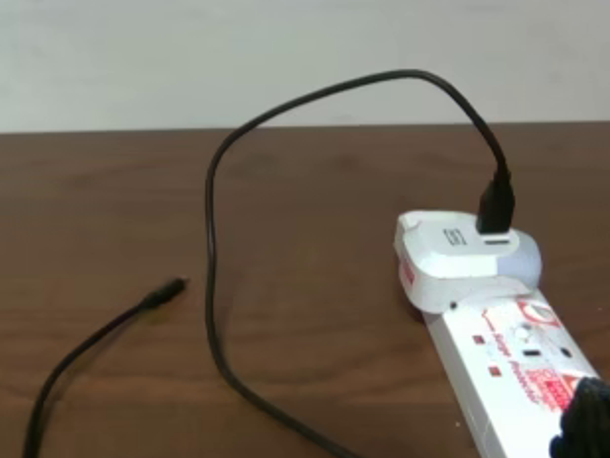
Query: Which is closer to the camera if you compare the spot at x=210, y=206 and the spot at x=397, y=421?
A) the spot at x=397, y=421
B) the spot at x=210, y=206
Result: A)
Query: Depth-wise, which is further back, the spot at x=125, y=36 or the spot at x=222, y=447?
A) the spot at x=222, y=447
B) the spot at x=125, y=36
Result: B)
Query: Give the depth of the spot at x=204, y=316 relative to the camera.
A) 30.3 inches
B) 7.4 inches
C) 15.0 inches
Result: C)
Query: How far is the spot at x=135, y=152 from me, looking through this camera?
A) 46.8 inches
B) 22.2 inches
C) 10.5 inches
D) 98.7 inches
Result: B)
